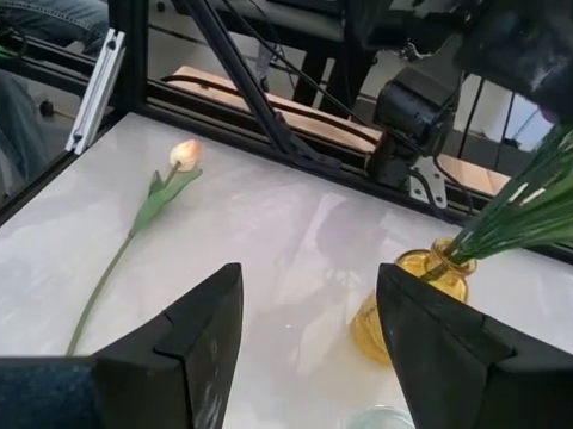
The Euclidean distance from the gripper fingertips to the yellow vase is two hundred fifteen millimetres.
